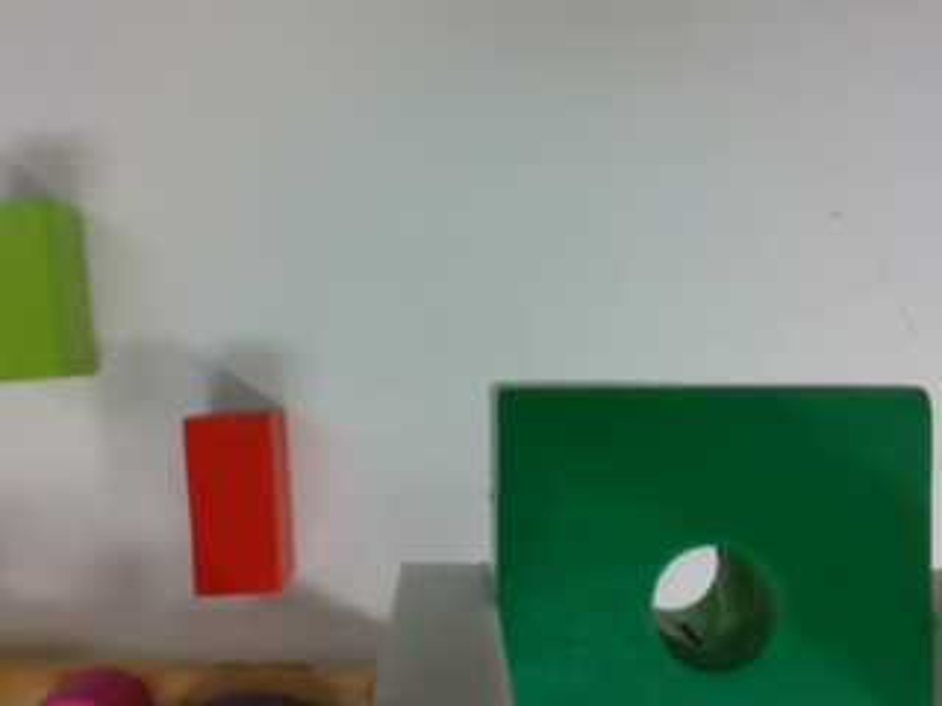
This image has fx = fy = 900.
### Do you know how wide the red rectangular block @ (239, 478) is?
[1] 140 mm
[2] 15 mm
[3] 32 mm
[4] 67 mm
[3]

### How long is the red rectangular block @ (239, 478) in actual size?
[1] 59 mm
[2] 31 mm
[1]

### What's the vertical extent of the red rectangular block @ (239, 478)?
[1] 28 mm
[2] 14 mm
[1]

